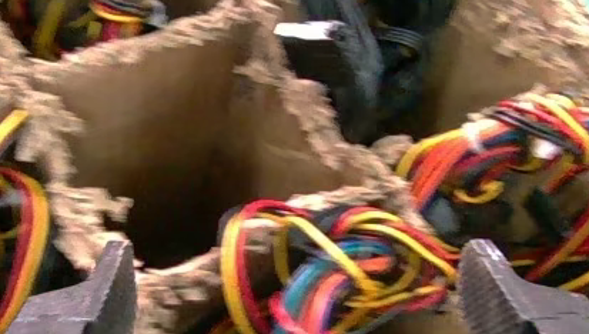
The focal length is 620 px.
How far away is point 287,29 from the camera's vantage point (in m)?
0.199

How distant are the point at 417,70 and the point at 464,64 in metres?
0.023

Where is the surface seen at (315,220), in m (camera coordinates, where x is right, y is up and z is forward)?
(0.007, -0.018, 0.203)

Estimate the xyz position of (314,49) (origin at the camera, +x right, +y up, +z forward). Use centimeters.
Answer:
(0.6, 3.6, 19.9)

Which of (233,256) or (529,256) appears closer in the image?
(233,256)

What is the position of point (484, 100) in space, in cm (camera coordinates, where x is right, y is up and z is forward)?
(8.3, 2.8, 28.5)

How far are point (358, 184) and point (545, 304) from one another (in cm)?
10.0

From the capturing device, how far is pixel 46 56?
0.246 m

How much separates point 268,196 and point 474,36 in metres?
0.110

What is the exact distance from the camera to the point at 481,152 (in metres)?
0.210

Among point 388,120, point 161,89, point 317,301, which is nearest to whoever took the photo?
point 317,301

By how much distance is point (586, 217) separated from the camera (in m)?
0.239

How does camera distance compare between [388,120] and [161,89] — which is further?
[388,120]

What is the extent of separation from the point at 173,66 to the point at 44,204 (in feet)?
0.226

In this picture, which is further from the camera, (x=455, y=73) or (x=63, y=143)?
(x=455, y=73)

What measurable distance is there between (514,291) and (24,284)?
0.443 feet

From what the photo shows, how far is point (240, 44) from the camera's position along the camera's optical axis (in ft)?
0.776

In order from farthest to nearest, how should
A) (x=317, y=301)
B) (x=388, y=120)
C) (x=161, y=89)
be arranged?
1. (x=388, y=120)
2. (x=161, y=89)
3. (x=317, y=301)

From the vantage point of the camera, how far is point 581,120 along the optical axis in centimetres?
19.6

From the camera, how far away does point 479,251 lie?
0.472 ft

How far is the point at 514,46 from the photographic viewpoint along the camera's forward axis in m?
0.265

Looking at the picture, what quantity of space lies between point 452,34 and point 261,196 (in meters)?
0.109

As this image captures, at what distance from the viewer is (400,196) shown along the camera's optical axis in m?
0.215
